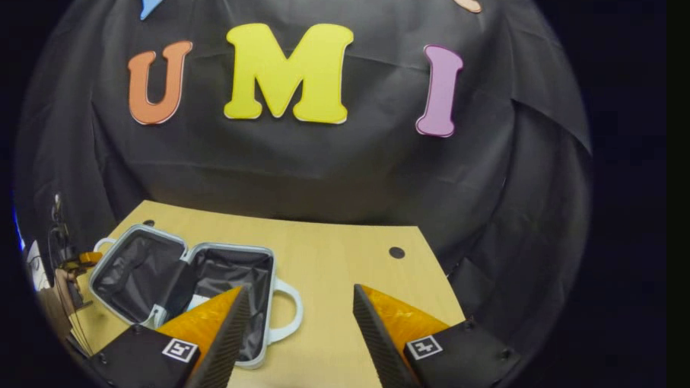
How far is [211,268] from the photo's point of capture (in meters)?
0.514

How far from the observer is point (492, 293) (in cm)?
98.4

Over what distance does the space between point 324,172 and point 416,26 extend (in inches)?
24.53

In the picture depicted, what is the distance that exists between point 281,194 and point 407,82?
0.564m

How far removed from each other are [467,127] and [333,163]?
0.493m

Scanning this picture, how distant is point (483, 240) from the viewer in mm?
1061

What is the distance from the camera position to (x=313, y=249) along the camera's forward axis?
0.721 meters

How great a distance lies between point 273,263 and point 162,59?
82.3cm

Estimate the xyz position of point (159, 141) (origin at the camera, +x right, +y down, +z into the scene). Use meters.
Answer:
(-0.623, -0.215, 0.667)

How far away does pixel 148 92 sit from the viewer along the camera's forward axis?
58.9 cm

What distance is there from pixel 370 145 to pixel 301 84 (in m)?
0.287

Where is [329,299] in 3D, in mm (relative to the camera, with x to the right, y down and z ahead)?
(-29, 286, 552)

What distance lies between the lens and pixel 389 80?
2.166ft

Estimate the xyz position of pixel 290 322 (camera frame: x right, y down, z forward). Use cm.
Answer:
(-10.6, 31.9, 47.2)

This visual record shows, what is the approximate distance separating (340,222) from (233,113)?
54.6 centimetres

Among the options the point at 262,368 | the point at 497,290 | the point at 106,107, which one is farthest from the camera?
the point at 497,290

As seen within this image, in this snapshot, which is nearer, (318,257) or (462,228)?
(318,257)

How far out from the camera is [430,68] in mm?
651

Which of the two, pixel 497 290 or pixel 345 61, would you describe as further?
pixel 497 290

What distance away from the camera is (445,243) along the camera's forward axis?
3.320 feet

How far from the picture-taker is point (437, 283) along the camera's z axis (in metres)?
0.655

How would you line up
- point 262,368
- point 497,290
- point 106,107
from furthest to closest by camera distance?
1. point 497,290
2. point 106,107
3. point 262,368
